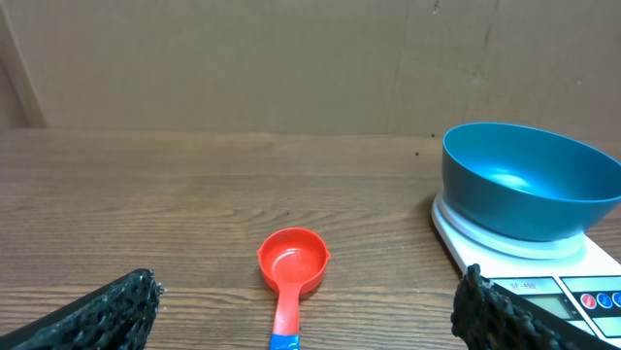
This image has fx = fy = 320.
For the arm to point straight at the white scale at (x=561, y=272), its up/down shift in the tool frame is 14 cm down.
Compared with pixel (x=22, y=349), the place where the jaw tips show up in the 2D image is higher.
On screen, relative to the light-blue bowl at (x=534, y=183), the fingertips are lower.
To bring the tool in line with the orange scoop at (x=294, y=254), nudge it left.
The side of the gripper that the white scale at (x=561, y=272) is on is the right.
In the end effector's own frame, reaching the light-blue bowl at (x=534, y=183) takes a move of 27 cm right, 10 cm down and 27 cm forward.
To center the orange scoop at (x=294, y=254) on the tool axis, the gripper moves 2 cm left and 14 cm down.
